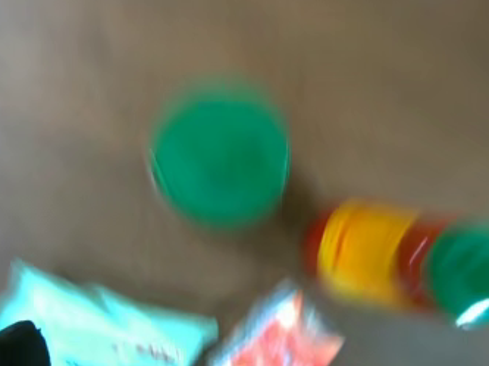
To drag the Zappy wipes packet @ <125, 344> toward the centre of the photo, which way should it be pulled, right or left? Right.
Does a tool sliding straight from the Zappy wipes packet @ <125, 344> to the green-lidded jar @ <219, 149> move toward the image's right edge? Yes.
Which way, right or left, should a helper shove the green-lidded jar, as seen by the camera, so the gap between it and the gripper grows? Left.
